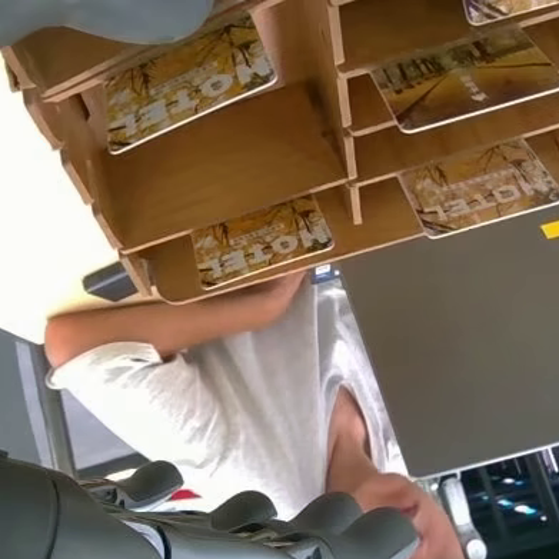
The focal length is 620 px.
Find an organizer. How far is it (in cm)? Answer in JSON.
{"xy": [308, 139], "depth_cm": 24.1}
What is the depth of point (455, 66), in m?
0.19
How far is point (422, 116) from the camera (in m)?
0.18
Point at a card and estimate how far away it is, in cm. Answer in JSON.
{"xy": [212, 70], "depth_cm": 17.8}
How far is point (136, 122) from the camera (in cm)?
17.8
